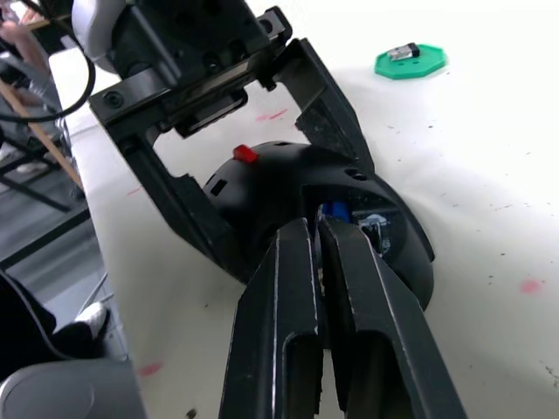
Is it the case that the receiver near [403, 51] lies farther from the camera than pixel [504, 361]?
Yes.
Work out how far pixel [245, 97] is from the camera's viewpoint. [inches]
6.6 in.
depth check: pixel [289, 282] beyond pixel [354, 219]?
No.
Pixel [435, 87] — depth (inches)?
7.9 in.
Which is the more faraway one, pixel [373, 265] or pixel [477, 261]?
Pixel [477, 261].
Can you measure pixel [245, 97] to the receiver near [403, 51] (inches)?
5.0 in.
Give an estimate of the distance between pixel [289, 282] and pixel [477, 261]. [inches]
3.3 in.
